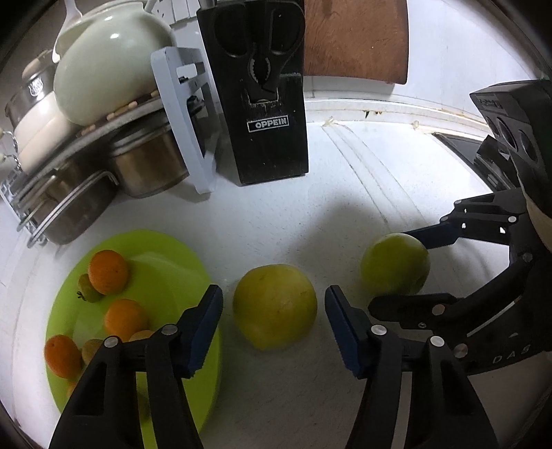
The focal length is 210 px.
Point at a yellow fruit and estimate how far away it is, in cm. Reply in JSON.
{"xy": [275, 298], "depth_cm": 10.3}
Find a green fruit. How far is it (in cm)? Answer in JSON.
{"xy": [395, 265], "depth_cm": 10.8}
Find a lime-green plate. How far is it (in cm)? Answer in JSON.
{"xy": [169, 281], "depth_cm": 15.3}
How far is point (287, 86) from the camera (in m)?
0.17
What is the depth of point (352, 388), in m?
0.10
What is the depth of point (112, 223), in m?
0.23
